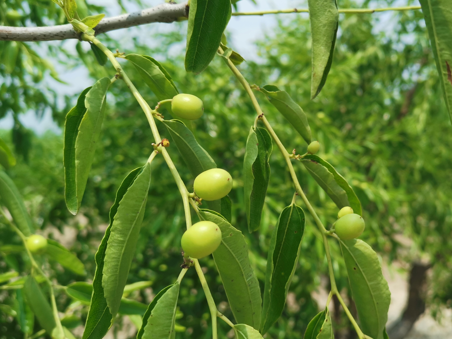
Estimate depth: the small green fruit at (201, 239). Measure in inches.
8.5 in
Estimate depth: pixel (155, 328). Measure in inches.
8.7 in
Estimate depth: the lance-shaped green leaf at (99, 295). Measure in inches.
9.1 in
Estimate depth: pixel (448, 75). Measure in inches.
7.3 in
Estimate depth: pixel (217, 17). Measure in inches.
9.9 in
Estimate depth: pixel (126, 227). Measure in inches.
8.9 in
